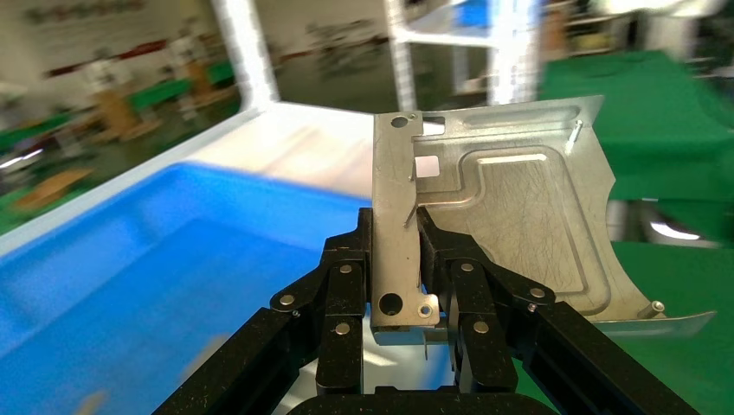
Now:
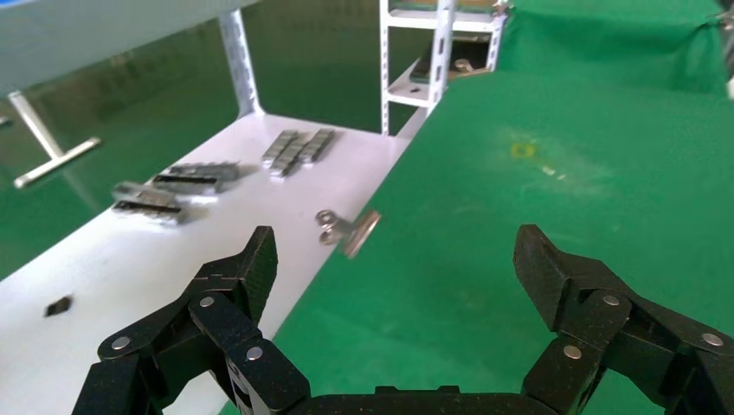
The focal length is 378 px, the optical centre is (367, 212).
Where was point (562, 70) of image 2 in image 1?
[641, 192]
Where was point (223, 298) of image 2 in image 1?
on the gripper
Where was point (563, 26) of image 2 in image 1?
[637, 153]
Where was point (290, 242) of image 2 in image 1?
out of view
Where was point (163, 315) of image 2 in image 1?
on the gripper
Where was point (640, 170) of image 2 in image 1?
out of view
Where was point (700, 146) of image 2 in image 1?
out of view
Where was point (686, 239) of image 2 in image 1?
out of view
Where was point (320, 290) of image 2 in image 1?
out of view
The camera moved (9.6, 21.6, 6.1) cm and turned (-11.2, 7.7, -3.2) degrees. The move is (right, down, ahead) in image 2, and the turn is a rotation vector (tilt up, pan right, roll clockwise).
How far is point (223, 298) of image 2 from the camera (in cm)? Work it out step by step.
In image 1: it moves with the camera, so can't triangulate
Estimated depth ≈ 11.0 cm
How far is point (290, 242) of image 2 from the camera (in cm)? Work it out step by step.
In image 1: out of view, so can't triangulate
Estimated depth ≈ 61.2 cm
